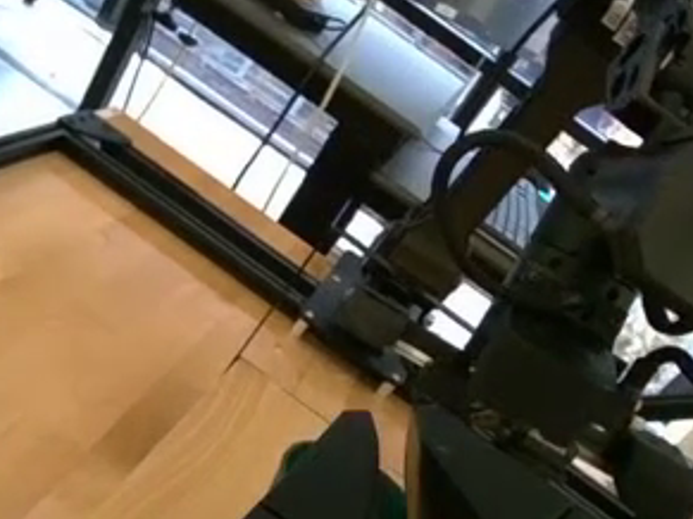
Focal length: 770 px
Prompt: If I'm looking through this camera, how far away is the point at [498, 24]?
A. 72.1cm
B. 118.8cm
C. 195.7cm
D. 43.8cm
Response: B

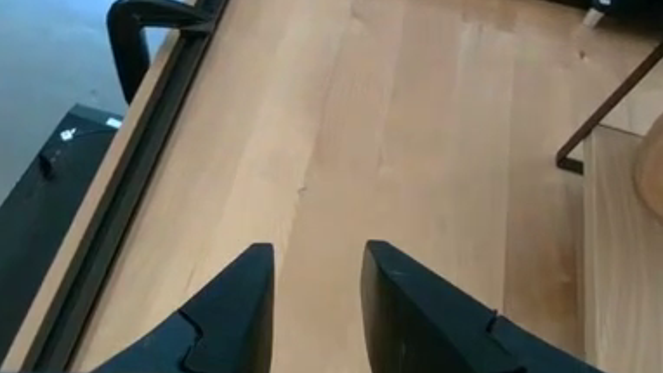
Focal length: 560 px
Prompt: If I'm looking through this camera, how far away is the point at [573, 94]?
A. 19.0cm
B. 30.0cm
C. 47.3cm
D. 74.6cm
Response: C

